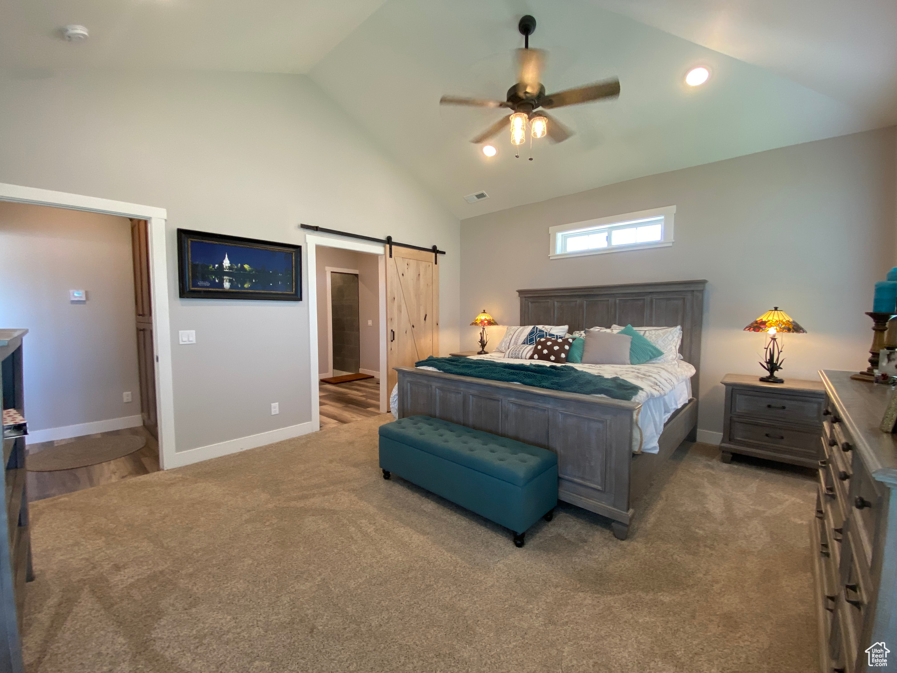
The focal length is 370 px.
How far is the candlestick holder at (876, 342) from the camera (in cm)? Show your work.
Edges: (878, 312), (862, 381)
Physical span ≈ 34.6 cm
Apparent span = √((878 - 862)² + (381 - 312)²) = 71 px
Distance from the camera = focal length · physical span / apparent span = 370 · 34.6 / 71 = 180.3 cm
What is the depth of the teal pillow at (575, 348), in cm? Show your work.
Edges: (578, 337), (573, 363)
Physical span ≈ 25.3 cm
Apparent span = √((578 - 573)² + (363 - 337)²) = 26 px
Distance from the camera = focal length · physical span / apparent span = 370 · 25.3 / 26 = 360.0 cm
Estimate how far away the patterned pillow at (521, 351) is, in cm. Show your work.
Edges: (505, 352), (532, 353)
Physical span ≈ 28.9 cm
Apparent span = √((532 - 505)² + (353 - 352)²) = 27 px
Distance from the camera = focal length · physical span / apparent span = 370 · 28.9 / 27 = 396.0 cm
